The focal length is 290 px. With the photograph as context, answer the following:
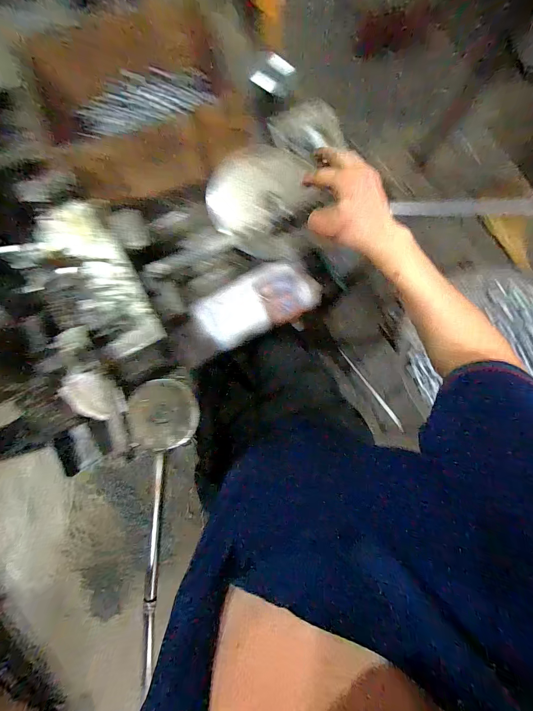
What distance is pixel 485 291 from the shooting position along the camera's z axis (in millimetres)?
667

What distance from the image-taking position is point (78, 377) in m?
0.559

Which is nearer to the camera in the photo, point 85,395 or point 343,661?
point 343,661

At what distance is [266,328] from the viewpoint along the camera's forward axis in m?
0.611

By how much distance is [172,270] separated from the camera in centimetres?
46.6

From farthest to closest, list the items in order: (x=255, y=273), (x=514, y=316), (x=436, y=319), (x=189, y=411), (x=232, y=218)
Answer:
1. (x=514, y=316)
2. (x=255, y=273)
3. (x=232, y=218)
4. (x=189, y=411)
5. (x=436, y=319)

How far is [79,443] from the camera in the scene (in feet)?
2.108

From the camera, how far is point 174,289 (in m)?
0.474

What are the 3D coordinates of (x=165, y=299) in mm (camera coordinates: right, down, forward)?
(-162, -90, 468)

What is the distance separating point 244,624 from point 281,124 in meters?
0.784

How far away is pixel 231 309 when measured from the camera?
0.584 metres

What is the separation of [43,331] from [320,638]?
1.736ft

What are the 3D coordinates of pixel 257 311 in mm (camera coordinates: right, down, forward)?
(-18, -90, 593)

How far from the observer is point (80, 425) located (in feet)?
2.078

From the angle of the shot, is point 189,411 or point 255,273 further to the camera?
point 255,273

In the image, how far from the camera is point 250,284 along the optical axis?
1.855 feet

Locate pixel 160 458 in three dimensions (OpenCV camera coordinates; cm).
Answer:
(-15.6, 15.2, 42.7)

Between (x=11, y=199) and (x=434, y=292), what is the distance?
639 mm

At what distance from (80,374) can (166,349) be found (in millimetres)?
229

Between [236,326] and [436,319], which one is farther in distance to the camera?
[236,326]

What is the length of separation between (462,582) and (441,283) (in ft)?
1.295

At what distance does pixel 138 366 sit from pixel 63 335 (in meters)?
0.101

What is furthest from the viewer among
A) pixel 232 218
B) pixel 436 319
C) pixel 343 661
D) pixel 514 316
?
pixel 514 316
